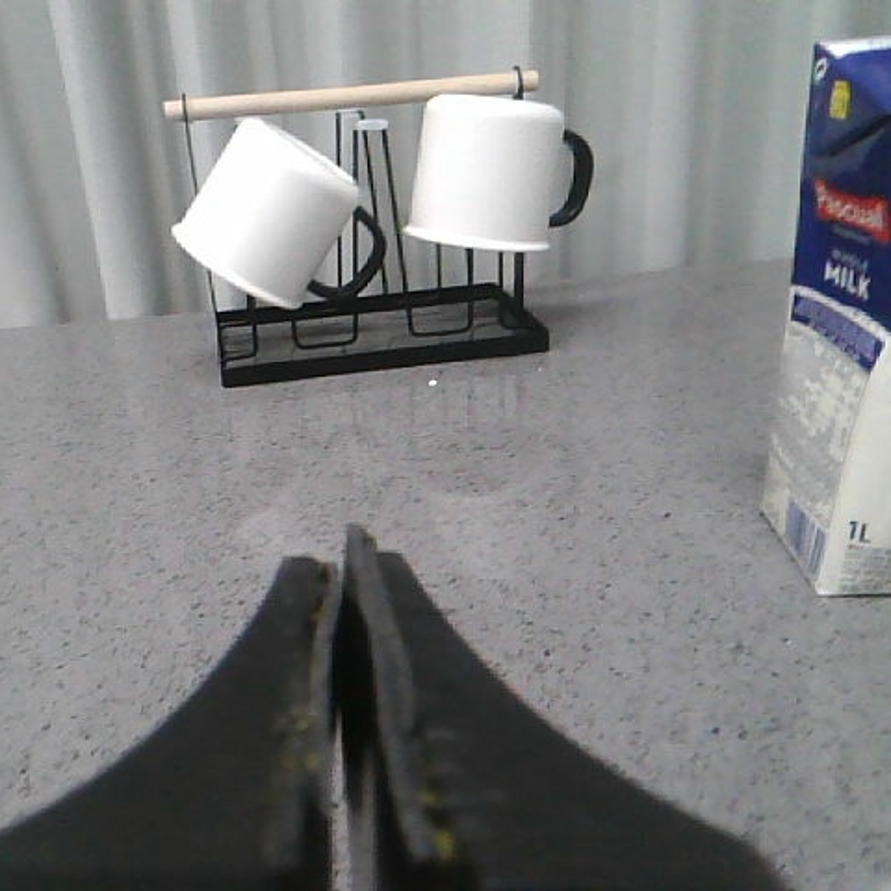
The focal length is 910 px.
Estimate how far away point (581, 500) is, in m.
0.443
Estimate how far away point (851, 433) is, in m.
0.338
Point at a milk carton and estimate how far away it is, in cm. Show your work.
Location: (847, 496)
Edge pixels: (847, 41), (847, 593)
Apparent size = 593 − 41 = 552 px
Real size ≈ 20.5 cm
Distance from the camera = focal length × real size ÷ apparent size = 910 × 20.5 ÷ 552 = 33.8 cm
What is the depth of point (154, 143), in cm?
70.7
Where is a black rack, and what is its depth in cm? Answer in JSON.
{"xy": [472, 320], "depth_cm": 65.5}
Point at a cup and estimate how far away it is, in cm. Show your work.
Location: (273, 205)
Edge pixels: (248, 292), (331, 162)
Apparent size = √((331 − 248)² + (292 − 162)²) = 154 px
Real size ≈ 8.9 cm
Distance from the camera = focal length × real size ÷ apparent size = 910 × 8.9 ÷ 154 = 52.6 cm
